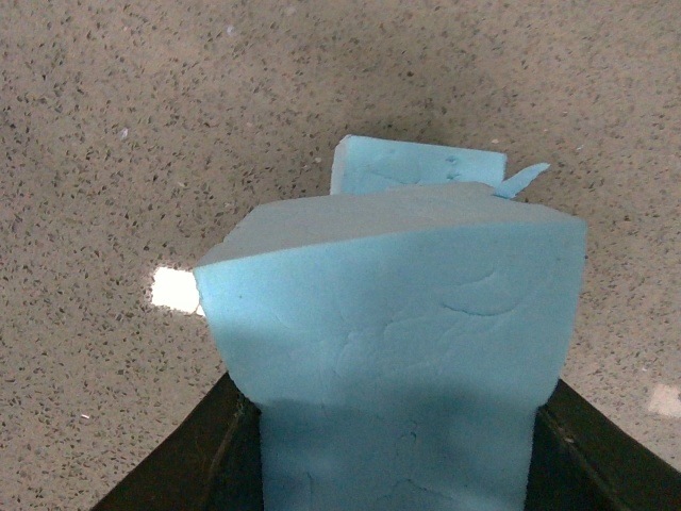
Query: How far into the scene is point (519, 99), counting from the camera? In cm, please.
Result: It's 21.7 centimeters away.
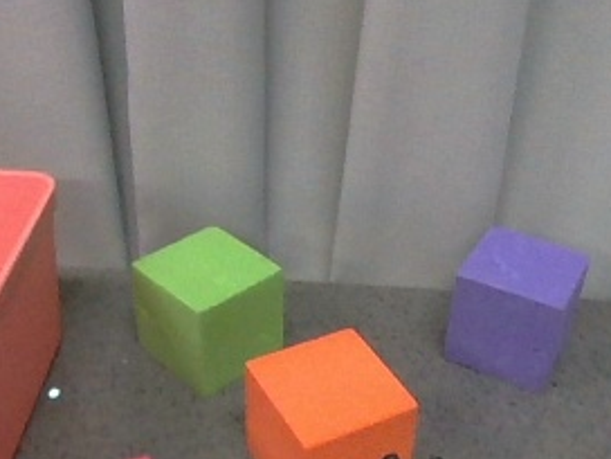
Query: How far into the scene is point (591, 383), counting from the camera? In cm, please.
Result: It's 52.2 centimeters away.
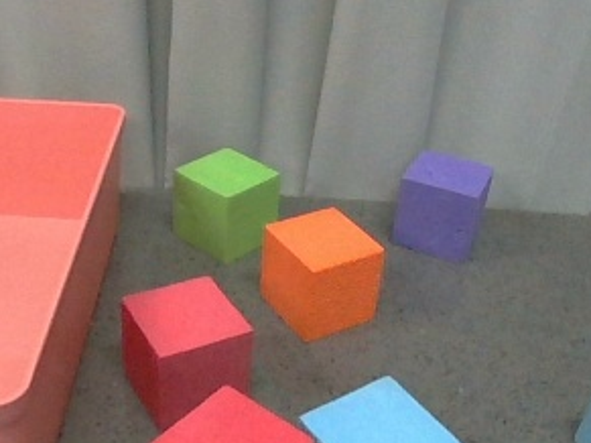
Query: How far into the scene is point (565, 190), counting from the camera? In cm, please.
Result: It's 74.3 centimeters away.
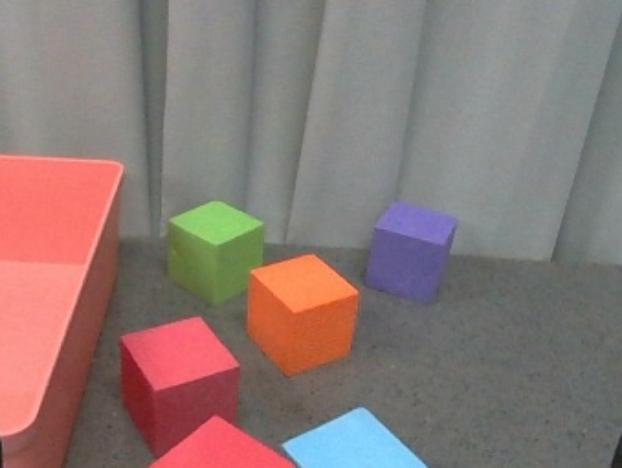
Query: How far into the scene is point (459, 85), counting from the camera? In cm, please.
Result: It's 68.4 centimeters away.
